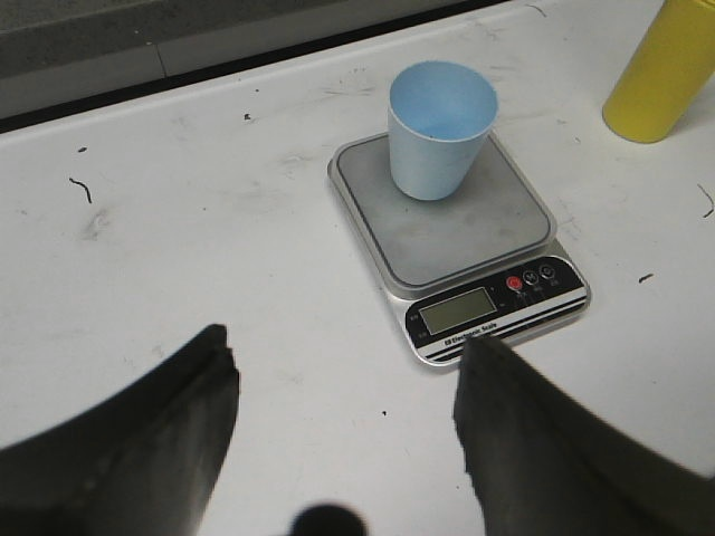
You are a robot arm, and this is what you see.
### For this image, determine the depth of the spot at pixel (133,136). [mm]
500 millimetres

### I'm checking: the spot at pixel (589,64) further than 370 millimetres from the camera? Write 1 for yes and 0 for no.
1

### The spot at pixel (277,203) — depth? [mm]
469 millimetres

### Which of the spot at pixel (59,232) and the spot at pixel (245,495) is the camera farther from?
the spot at pixel (59,232)

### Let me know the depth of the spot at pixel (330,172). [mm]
460 millimetres

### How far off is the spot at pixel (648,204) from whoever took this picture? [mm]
485 millimetres

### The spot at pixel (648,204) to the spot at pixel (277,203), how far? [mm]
325 millimetres

